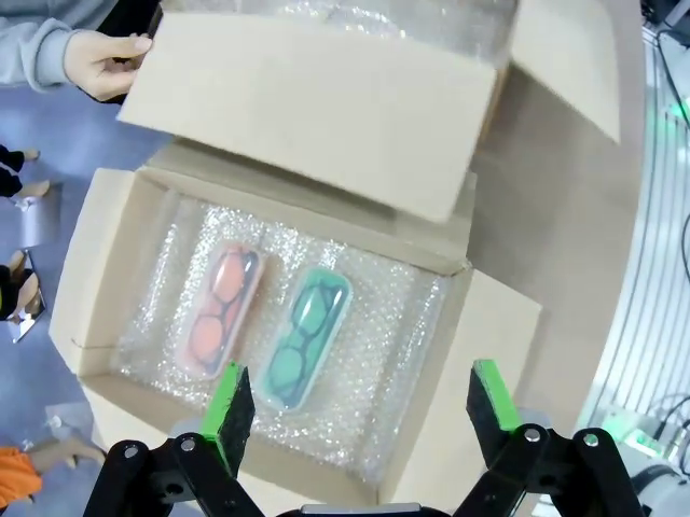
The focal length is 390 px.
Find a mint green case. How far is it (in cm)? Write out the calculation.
Position in the image: (313, 320)
Opposite edges: (276, 407), (332, 272)
Apparent size = sqrt((332 - 276)^2 + (407 - 272)^2) = 146 px
True size ≈ 15.9 cm
Depth = focal length * true size / apparent size = 390 * 15.9 / 146 = 42.5 cm
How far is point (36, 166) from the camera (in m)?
1.53
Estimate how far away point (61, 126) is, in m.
1.54
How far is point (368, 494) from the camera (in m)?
0.34
